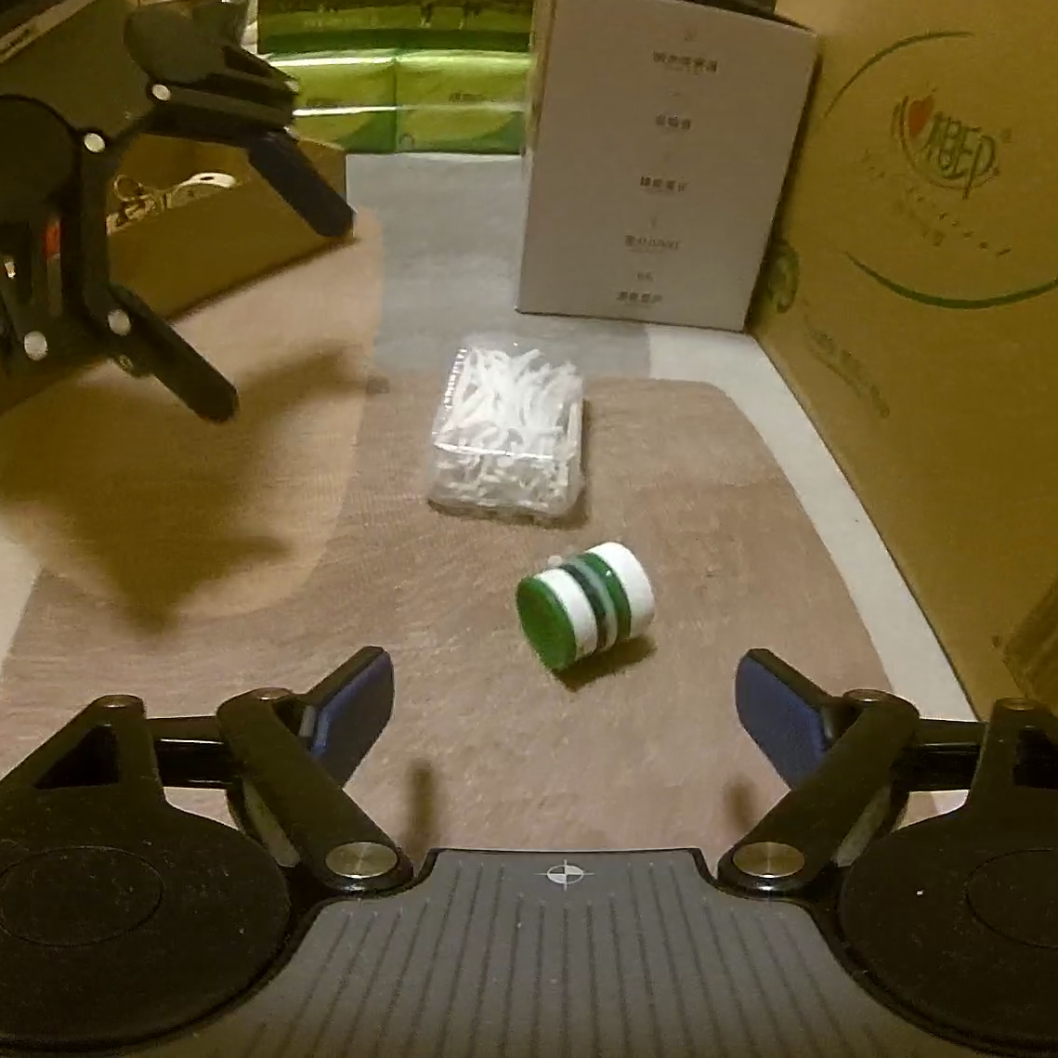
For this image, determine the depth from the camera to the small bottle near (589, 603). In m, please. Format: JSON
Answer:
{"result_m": 0.198}
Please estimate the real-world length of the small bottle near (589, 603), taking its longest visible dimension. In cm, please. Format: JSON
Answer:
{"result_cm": 4.2}
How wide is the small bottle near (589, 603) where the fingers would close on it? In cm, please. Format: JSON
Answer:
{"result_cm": 3.0}
